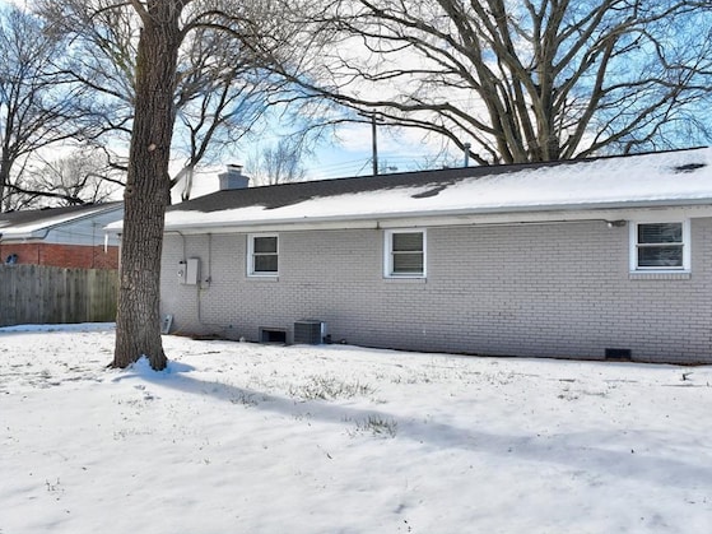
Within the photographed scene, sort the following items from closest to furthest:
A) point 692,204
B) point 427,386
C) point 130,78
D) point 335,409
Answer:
point 335,409 → point 427,386 → point 692,204 → point 130,78

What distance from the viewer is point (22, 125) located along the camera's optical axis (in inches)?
1337

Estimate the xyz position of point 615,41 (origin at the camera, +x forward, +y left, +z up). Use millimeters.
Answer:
(20911, -9089, 7882)

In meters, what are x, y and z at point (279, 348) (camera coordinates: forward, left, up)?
(11.32, 1.43, -1.53)

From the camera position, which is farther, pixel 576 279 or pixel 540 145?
pixel 540 145

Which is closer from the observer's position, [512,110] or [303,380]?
[303,380]

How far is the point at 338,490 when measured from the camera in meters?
3.75

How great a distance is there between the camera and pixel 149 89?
8208 mm

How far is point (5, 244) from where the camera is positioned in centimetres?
2235

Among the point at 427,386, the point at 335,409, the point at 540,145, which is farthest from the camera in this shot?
the point at 540,145

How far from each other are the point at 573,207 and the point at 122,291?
6.91 m

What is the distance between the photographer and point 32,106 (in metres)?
31.9

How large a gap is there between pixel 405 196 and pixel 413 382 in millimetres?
5874

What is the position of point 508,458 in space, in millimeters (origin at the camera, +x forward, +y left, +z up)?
(4328, -1103, -1378)

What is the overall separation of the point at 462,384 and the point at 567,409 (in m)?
1.55

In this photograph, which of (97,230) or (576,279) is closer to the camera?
(576,279)

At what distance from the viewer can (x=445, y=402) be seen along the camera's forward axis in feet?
20.0

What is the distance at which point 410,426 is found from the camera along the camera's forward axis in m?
5.18

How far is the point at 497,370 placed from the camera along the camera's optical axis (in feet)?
28.0

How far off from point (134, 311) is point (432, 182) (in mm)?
7536

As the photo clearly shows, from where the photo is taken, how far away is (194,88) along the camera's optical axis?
14403 millimetres

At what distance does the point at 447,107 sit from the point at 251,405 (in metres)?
18.6

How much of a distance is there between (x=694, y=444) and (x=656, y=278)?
5457 mm
